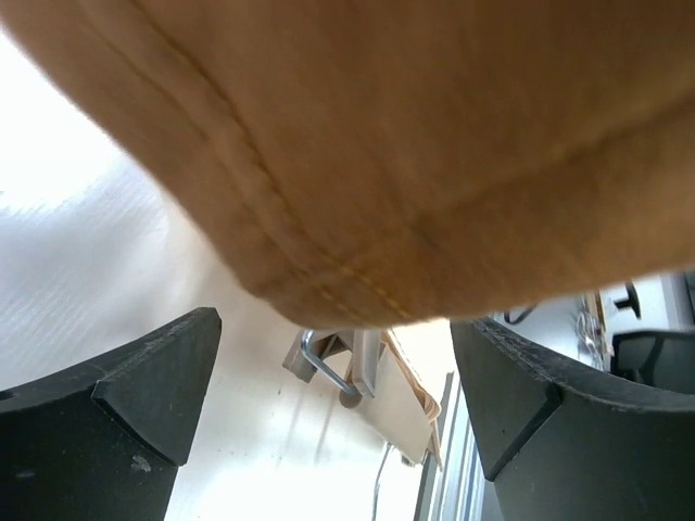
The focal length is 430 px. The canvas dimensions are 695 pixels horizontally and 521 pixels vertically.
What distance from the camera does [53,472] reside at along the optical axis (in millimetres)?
67

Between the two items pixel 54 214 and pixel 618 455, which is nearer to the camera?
pixel 618 455

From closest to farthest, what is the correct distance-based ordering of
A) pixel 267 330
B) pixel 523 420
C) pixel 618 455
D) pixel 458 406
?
pixel 618 455 < pixel 523 420 < pixel 267 330 < pixel 458 406

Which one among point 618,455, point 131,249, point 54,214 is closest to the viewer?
point 618,455

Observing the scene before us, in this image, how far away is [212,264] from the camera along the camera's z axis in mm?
240

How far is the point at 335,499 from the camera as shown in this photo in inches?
10.92

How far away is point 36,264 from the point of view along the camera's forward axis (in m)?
0.175

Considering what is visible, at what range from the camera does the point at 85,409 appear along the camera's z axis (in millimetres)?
75

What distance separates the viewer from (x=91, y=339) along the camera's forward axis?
0.612 feet

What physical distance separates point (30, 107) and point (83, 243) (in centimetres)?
6.3

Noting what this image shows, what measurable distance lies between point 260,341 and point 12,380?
4.74 inches

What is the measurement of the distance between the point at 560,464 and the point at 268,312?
211mm

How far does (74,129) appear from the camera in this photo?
19.7 cm

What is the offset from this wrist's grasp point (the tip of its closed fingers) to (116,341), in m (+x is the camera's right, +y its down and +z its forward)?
(-0.102, 0.018, 0.045)

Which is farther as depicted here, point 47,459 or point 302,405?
point 302,405

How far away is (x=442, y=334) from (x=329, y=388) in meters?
0.171

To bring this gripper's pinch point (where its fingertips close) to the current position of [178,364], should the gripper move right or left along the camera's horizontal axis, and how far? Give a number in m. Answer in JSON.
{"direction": "left", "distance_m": 0.041}

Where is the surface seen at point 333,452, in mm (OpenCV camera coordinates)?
(-11, 125, 284)

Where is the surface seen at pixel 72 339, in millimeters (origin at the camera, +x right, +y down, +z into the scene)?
(-120, 31, 180)

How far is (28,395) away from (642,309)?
113.73 inches

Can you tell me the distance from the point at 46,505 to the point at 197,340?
0.206 feet

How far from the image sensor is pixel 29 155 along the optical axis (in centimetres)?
18.1

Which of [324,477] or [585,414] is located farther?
[324,477]

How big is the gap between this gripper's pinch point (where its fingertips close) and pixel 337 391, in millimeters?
165

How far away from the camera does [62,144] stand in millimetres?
192

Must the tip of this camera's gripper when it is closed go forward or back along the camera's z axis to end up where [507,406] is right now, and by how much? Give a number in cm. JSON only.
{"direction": "back", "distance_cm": 5.2}

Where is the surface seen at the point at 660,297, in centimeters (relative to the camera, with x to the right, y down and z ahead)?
(174.6, 17.7, 236.5)
